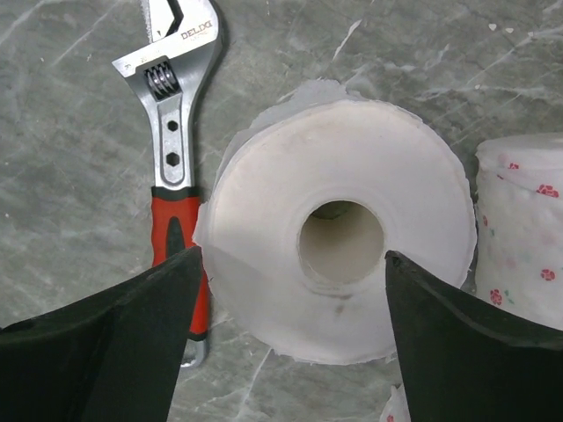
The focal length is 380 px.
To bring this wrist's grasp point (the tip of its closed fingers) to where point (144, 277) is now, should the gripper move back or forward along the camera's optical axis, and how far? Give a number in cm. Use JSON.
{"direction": "back", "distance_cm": 3.5}

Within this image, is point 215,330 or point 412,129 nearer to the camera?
point 412,129

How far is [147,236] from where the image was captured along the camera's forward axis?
0.880 ft

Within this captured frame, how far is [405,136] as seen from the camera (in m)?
0.14

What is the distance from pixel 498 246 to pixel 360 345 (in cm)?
9.2

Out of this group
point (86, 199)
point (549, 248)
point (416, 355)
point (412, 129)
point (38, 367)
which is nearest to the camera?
point (38, 367)

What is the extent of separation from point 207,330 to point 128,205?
4.04 inches

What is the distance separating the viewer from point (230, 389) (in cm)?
29.3

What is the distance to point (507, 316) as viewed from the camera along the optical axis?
80mm

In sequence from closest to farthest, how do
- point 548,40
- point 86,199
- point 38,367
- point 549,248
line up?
point 38,367, point 549,248, point 548,40, point 86,199

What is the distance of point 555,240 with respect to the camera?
16.3cm

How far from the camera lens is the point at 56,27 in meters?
0.24

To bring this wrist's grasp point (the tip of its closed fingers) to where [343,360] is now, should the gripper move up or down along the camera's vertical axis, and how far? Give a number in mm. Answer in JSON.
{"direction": "down", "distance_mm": 47}

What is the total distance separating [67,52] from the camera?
24.4cm

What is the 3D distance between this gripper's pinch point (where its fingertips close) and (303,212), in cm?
1.8

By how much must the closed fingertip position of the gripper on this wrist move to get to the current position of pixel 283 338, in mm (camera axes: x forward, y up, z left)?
(15, -37, 3)

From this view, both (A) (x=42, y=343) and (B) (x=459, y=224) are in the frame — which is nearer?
(A) (x=42, y=343)

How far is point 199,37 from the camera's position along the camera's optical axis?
221 millimetres

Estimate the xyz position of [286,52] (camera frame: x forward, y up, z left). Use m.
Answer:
(0.235, 0.098, -0.003)

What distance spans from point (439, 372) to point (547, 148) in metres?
0.13

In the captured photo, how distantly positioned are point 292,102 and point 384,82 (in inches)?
2.34

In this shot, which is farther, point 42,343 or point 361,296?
point 361,296

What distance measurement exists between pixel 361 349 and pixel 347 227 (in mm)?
54

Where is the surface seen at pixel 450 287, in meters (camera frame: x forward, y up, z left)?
(0.100, -0.021, -0.045)

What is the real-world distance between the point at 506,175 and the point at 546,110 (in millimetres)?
93

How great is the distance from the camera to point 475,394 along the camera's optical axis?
0.218ft

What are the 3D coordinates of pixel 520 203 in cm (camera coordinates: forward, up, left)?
(17.3, 0.4, -11.3)
